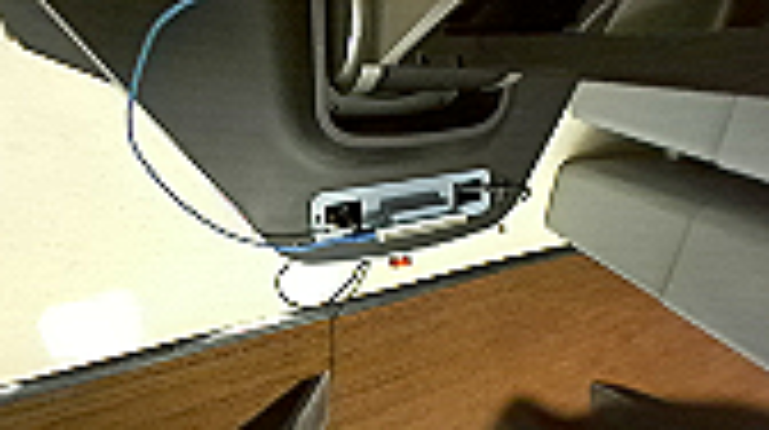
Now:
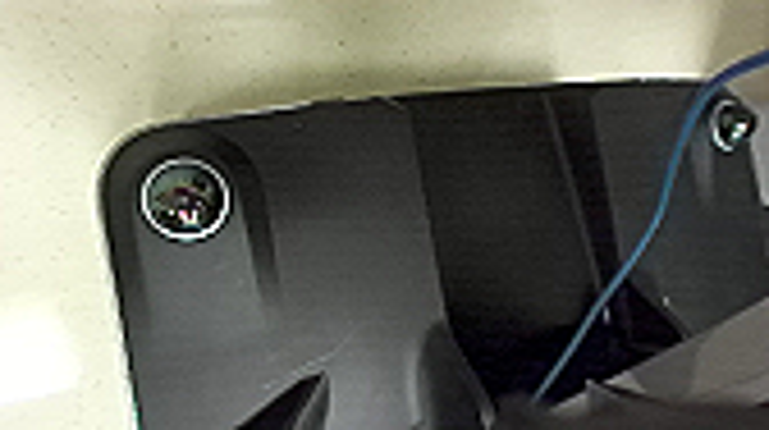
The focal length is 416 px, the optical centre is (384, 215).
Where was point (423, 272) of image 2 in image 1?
out of view
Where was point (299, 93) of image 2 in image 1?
out of view
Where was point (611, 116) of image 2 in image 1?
out of view
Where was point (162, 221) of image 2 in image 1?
out of view
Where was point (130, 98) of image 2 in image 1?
out of view
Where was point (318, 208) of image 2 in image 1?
out of view
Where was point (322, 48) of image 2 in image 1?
out of view
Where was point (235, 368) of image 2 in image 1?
out of view
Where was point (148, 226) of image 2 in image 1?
out of view
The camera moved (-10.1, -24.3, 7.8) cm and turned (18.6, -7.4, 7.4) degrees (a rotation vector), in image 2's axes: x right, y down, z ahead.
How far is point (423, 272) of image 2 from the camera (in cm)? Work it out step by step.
In image 1: out of view, so can't triangulate
Estimated depth ≈ 32.7 cm
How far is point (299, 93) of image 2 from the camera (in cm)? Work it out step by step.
In image 1: out of view, so can't triangulate
Estimated depth ≈ 57.3 cm
